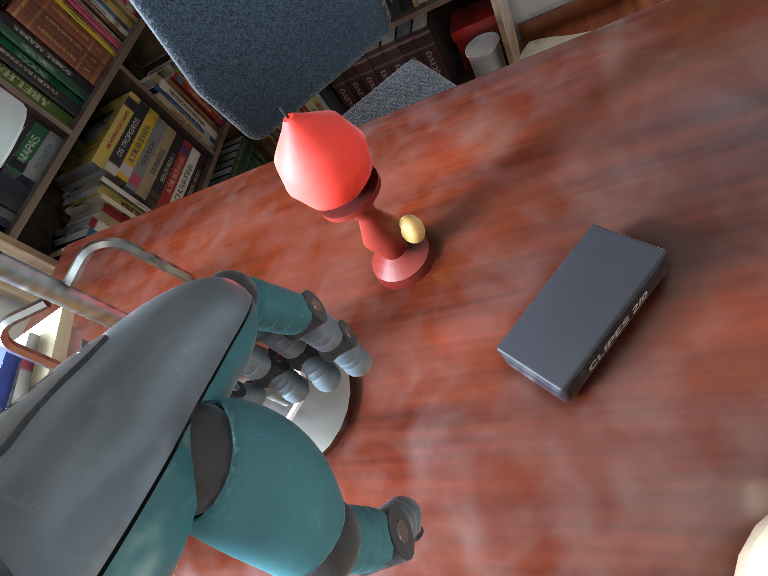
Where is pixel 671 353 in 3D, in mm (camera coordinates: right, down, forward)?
(174, 40, 271)

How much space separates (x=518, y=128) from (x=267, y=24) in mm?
750

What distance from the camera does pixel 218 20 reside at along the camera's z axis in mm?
900

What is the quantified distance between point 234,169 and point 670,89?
4.796 feet

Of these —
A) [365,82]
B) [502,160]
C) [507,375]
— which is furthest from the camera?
[365,82]

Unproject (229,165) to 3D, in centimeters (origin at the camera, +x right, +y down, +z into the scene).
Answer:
(-54.7, -43.4, 158.9)

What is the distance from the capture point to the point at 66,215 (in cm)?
130.9

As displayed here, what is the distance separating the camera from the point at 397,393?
1.129ft

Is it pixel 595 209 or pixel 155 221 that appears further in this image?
pixel 155 221

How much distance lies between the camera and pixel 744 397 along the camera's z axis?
0.801 ft

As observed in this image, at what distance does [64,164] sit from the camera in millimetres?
1222

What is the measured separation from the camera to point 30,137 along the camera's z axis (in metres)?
1.01

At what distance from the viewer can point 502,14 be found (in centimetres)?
135.0

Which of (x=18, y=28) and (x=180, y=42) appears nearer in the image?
(x=180, y=42)

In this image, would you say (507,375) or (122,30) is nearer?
(507,375)

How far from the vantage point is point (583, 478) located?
0.856 ft

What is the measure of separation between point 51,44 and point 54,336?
1.06 metres

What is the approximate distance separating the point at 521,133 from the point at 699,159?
145 mm

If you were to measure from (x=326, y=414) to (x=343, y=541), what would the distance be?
0.24m

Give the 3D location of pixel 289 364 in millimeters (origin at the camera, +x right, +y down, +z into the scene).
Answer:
(-44, 35, 208)

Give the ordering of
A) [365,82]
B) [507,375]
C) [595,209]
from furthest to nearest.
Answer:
[365,82]
[595,209]
[507,375]

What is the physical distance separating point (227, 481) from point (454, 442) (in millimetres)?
241

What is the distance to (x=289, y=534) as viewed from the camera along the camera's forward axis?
9.7 cm
